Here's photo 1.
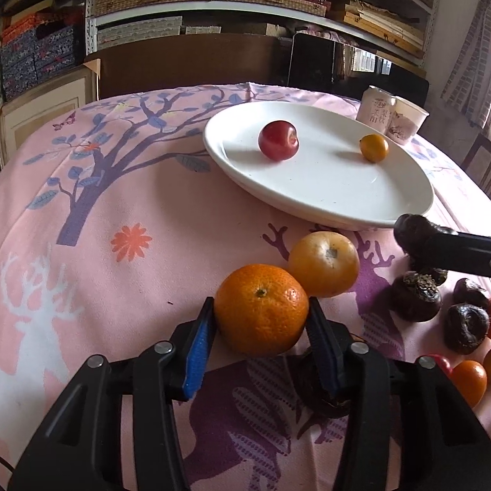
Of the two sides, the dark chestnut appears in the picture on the right.
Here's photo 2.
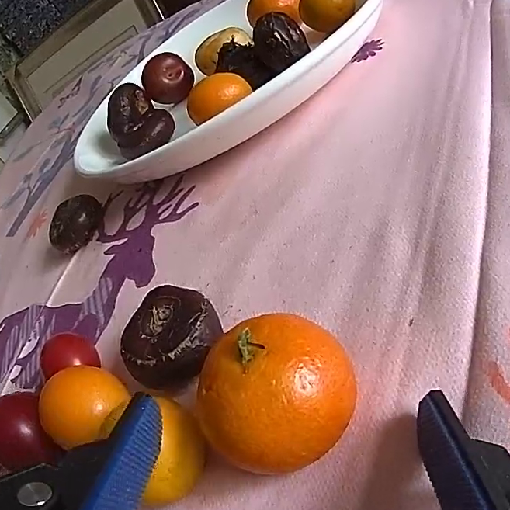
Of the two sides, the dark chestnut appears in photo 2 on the left.
